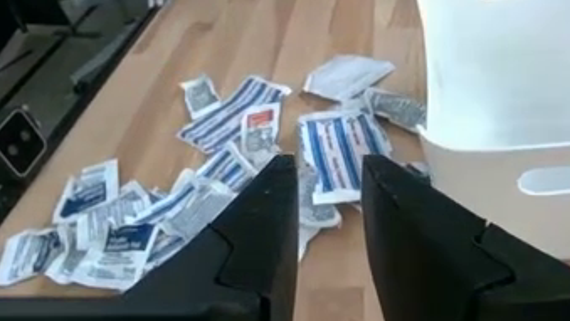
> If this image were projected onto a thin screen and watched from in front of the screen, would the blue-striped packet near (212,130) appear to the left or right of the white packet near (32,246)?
Right.
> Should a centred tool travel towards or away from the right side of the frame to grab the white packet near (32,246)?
Away from.
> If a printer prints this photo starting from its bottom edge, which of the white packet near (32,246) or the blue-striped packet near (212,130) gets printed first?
The white packet.
